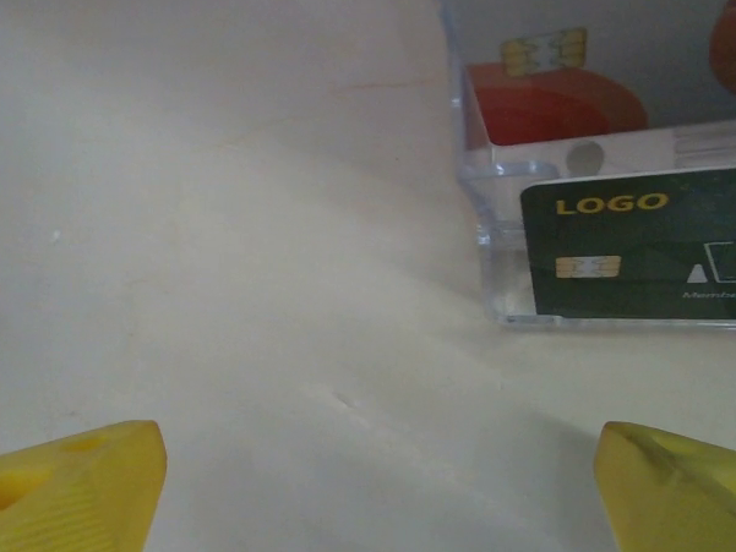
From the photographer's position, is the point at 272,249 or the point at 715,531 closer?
the point at 715,531

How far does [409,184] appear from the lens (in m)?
0.129

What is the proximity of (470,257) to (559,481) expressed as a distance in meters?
0.060

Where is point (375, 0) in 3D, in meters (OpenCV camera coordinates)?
(0.002, -0.075, 0.130)

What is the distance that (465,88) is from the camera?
12.0 cm

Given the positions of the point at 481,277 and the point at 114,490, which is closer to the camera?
the point at 114,490

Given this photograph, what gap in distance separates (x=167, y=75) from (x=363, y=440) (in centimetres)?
13.2

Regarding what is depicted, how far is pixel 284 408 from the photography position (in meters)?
0.147

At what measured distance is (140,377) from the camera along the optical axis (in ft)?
0.556

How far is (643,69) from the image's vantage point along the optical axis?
0.103 metres

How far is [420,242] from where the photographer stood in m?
0.129

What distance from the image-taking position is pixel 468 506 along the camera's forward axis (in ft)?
0.417

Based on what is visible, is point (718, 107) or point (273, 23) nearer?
point (718, 107)

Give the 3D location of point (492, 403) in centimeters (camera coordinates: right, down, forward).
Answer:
(3.2, 3.3, 12.3)

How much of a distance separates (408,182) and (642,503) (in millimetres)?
88

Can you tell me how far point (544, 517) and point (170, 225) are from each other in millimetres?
141

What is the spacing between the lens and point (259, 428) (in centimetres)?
15.1
